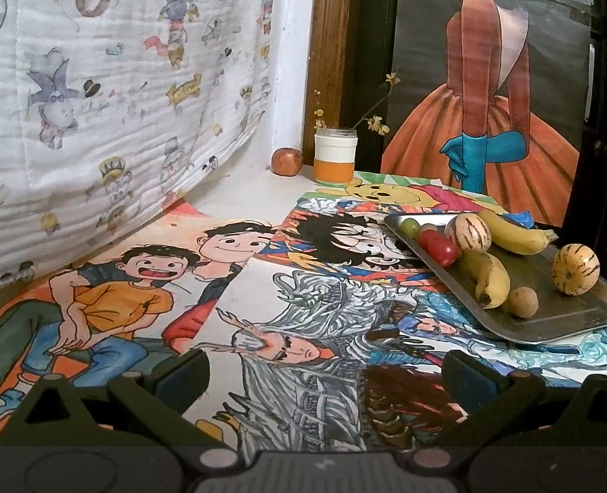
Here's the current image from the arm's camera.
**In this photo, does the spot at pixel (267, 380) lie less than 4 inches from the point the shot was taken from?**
Nope.

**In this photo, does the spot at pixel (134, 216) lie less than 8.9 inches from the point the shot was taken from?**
Nope.

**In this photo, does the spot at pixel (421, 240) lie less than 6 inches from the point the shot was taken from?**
Nope.

